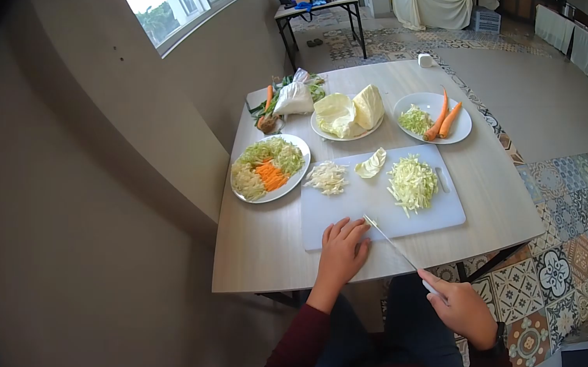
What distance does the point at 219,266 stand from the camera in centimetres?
52.7

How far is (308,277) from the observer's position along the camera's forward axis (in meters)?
0.451

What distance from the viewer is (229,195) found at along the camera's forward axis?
64.2 centimetres

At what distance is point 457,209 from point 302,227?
34.0 centimetres

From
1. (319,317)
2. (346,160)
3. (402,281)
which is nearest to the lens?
(319,317)

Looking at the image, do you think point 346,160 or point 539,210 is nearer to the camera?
point 346,160

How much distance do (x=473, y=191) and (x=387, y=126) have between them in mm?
296

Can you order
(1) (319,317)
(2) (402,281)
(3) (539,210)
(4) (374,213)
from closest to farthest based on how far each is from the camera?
(1) (319,317), (4) (374,213), (2) (402,281), (3) (539,210)

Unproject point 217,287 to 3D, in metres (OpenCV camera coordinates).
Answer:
(-0.182, 0.234, 0.494)

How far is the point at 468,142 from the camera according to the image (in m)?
0.504

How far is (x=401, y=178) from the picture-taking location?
478mm

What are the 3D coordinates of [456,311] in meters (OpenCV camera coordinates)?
(0.219, 0.173, 0.237)

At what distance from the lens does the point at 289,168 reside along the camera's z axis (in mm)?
603

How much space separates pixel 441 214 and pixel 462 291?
8.11 inches

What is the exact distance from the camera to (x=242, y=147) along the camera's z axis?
29.77 inches

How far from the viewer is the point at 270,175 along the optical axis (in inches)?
23.97

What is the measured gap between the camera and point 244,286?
488 mm

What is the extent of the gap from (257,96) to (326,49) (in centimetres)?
234.5

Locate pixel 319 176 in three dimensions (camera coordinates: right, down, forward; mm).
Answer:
(60, -17, 559)

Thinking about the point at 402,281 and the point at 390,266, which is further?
the point at 402,281

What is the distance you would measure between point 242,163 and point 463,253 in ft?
1.859

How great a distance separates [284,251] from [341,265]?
149 millimetres

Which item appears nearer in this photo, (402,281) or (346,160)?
(346,160)
